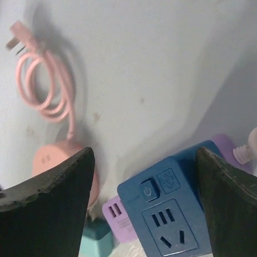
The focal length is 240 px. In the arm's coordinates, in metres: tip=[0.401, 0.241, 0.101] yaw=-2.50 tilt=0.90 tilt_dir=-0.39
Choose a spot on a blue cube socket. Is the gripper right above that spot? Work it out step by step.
Blue cube socket: at (169, 213)
Going straight down, the gripper lands at: (199, 129)
Gap right in the picture ~ 0.017 m, ignoring height (the point only appears left of the landing spot because of the viewpoint)
Gap up in the picture ~ -0.037 m
Picture right, in the arm's axes = (cos(yaw), sin(yaw)) = (cos(-2.50), sin(-2.50)) = (-0.801, -0.598)
Picture up, in the arm's axes = (-sin(yaw), cos(yaw)) = (0.598, -0.801)
Move = gap right * picture right + gap up * picture up = 0.017 * (-0.801, -0.598) + (-0.037) * (0.598, -0.801) = (-0.036, 0.019) m
New position = tip + move = (0.401, 0.241) + (-0.036, 0.019) = (0.365, 0.260) m
Length of the move = sqrt((-0.036)**2 + 0.019**2) = 0.041 m
Lined up (within 0.02 m)? 0.041 >= 0.02, so no
